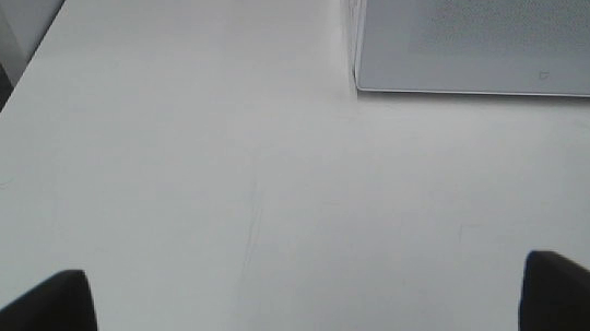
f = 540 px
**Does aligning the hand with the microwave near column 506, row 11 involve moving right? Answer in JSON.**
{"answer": true}

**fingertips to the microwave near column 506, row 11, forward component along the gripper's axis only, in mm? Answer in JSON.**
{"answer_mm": 384}

